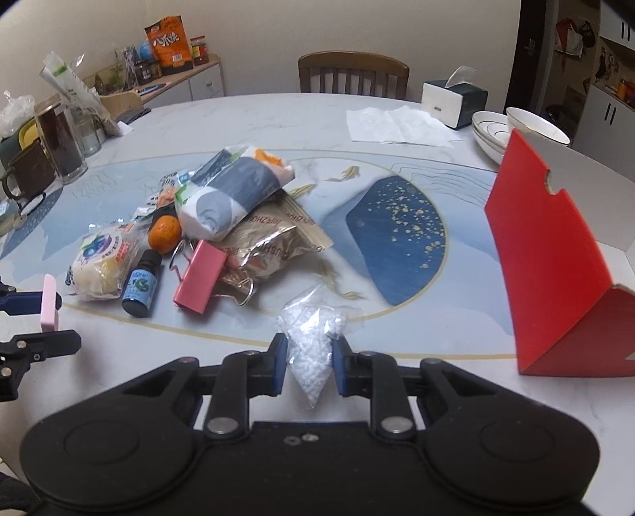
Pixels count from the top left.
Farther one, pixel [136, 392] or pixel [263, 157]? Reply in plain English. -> It would be pixel [263, 157].
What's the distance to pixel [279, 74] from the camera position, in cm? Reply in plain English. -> Looks like 105.1cm.
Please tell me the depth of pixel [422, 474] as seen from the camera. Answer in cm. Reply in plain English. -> About 4.1cm.
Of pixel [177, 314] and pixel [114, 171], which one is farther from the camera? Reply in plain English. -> Pixel [114, 171], I'd say.
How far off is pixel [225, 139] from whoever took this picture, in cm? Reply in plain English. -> It's 42.7cm away.
